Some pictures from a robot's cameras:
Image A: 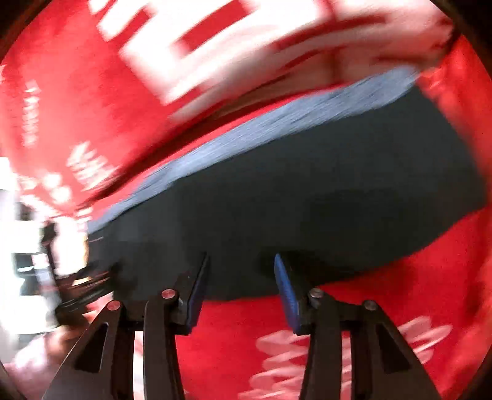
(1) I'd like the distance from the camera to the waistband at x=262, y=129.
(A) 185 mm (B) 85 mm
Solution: (A)
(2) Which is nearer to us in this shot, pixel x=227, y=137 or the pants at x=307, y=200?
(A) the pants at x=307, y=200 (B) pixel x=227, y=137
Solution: (A)
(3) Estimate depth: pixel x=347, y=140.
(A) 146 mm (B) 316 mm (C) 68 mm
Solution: (A)
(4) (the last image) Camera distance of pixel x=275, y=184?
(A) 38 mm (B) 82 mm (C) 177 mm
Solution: (C)
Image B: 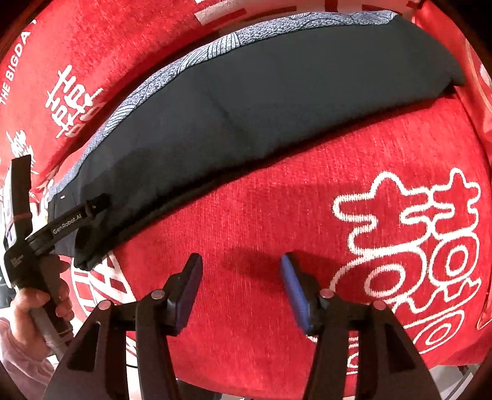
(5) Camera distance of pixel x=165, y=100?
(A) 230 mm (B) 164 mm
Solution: (B)
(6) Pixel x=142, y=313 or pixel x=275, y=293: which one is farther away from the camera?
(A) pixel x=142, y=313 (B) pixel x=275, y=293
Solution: (B)
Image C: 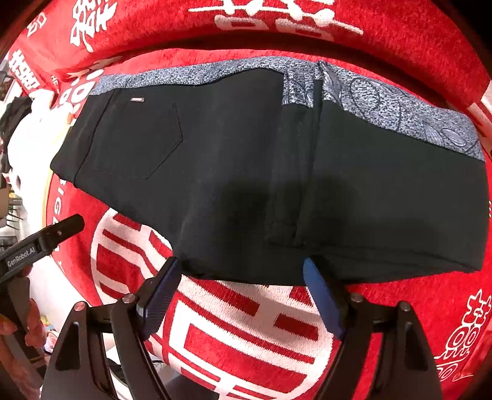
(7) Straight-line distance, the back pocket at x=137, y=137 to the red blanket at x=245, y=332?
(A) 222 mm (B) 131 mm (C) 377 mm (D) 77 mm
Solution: (A)
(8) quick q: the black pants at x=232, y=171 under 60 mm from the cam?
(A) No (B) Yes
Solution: (A)
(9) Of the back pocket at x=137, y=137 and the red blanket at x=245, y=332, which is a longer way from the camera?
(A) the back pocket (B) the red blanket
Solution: (A)
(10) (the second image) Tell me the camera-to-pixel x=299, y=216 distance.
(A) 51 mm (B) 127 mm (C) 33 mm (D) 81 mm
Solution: (B)
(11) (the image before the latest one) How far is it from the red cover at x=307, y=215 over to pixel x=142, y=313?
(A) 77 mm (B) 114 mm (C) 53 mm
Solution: (B)
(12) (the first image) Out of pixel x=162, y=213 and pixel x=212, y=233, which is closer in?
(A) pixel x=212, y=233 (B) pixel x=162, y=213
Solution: (A)
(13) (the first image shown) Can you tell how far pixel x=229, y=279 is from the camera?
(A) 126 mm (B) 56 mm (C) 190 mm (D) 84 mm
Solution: (C)
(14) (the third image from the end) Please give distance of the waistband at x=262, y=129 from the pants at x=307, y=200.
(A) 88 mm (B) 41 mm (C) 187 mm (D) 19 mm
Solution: (A)
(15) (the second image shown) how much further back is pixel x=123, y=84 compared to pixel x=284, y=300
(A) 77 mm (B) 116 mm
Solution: (A)
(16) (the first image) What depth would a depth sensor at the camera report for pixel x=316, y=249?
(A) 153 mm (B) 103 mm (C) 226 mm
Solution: (A)
